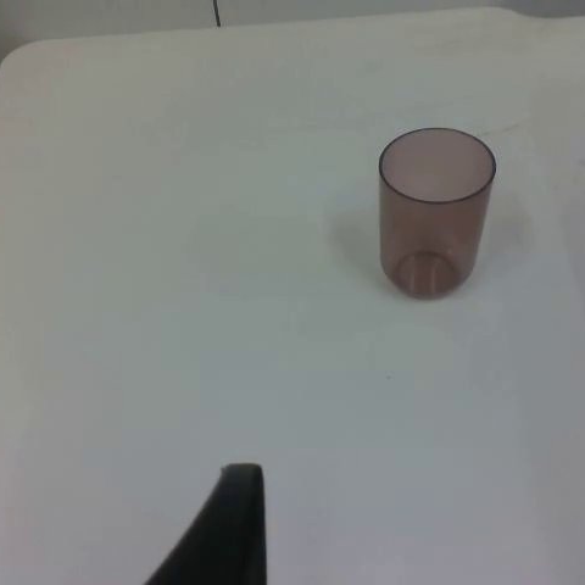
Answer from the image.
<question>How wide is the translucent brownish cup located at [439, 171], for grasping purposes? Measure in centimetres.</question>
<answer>6</answer>
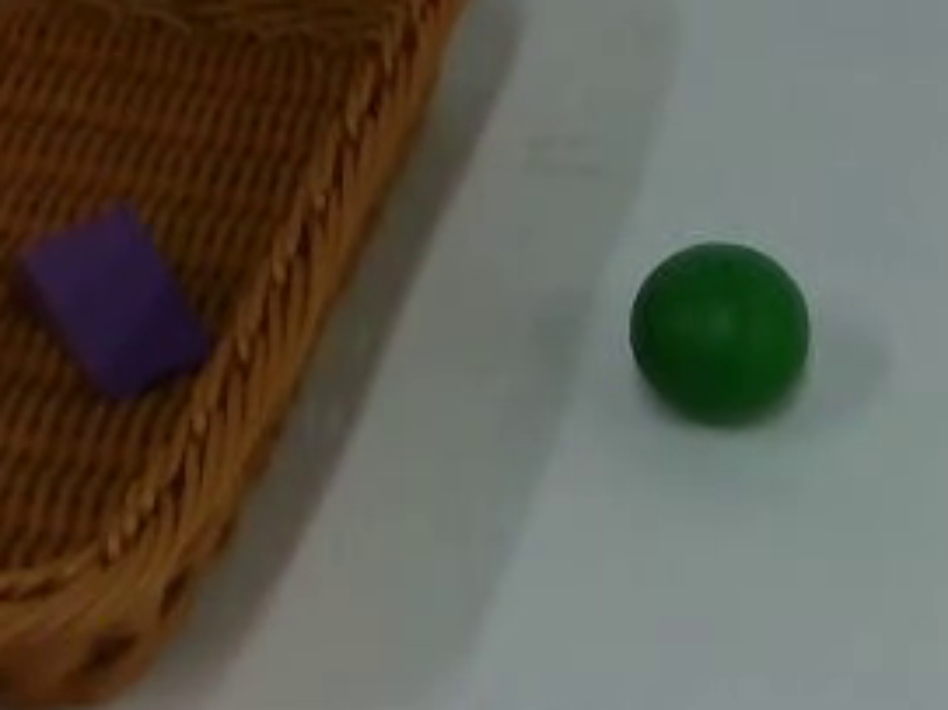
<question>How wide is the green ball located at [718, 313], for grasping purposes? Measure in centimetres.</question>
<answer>4</answer>
